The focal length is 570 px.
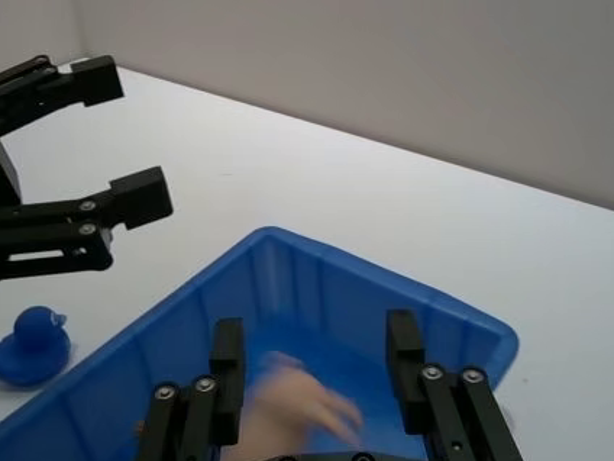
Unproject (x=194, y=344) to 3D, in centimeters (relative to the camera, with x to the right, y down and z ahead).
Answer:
(-6.9, 6.9, 35.3)

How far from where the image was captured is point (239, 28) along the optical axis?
26.08 inches

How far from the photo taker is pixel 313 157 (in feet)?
1.94

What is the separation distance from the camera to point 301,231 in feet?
1.64

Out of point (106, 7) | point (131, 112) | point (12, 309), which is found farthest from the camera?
point (106, 7)

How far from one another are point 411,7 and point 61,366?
0.42 m

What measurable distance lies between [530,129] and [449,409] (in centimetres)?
43.0

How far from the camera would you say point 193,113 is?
0.69 m

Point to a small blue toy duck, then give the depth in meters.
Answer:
(28,344), 0.367 meters

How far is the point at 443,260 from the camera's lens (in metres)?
0.46

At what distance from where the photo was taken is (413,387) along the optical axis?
0.491 ft

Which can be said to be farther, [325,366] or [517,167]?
[517,167]

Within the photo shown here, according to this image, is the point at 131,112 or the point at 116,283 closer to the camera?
the point at 116,283

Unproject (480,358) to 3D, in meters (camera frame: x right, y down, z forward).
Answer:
(0.093, 0.068, 0.312)

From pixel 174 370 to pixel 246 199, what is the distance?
0.754ft

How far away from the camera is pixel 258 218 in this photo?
51.7cm

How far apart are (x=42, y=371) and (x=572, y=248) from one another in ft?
1.31

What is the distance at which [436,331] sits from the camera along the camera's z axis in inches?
12.83
